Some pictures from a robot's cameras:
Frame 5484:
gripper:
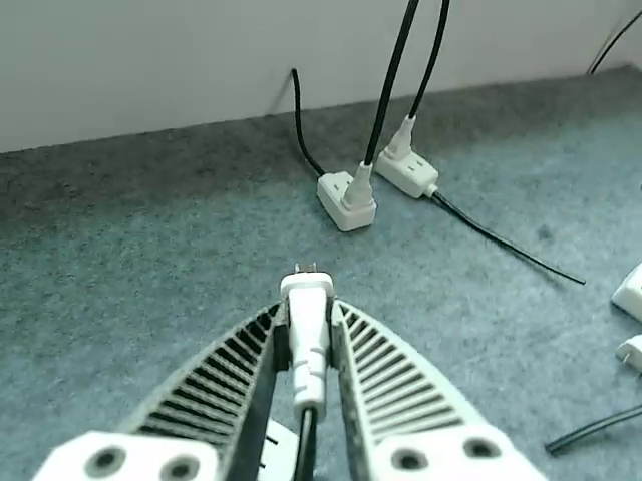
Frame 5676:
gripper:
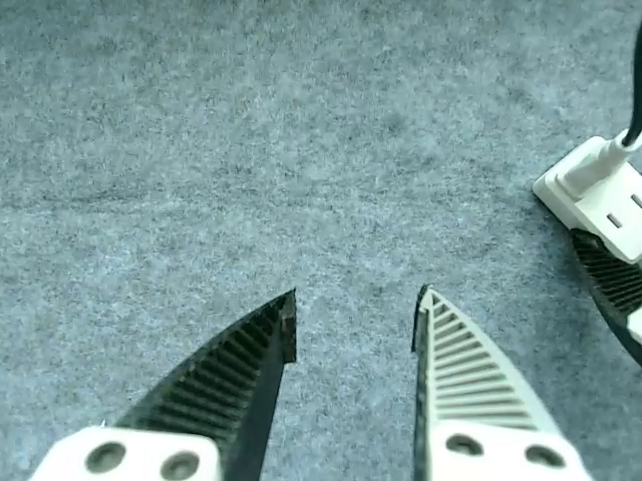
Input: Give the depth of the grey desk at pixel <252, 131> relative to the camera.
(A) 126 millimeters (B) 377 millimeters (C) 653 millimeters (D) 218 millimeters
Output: (D)
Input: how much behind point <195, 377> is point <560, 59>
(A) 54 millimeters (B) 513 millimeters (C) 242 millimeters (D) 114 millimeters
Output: (D)
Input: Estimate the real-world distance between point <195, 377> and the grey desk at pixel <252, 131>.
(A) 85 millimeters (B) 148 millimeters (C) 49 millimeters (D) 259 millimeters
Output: (B)
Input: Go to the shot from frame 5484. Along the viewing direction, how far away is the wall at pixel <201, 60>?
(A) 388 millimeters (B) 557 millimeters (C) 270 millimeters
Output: (A)
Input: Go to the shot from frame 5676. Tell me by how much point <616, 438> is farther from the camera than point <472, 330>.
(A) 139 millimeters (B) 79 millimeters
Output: (B)
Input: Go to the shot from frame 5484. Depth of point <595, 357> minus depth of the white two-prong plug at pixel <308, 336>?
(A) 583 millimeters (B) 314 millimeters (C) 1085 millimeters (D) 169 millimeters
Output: (D)
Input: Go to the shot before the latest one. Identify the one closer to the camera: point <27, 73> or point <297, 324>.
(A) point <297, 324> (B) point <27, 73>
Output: (A)
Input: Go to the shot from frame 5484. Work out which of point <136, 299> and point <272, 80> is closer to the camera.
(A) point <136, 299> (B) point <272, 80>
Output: (A)
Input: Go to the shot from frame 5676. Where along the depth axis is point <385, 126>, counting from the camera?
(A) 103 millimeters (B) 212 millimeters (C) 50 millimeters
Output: (B)
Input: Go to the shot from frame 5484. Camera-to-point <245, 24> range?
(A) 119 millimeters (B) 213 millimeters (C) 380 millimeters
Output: (C)
